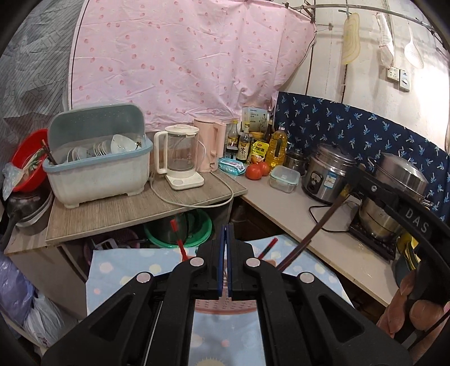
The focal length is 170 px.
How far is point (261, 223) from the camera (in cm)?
83.7
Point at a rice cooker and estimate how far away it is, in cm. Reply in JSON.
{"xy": [328, 173], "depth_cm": 70.5}
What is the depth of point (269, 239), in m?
0.59
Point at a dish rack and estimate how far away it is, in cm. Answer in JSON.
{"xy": [98, 166], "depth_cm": 42.2}
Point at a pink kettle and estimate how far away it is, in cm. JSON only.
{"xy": [209, 146], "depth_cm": 76.8}
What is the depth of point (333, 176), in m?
0.69
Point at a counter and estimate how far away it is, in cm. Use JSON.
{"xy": [309, 225], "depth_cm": 61.7}
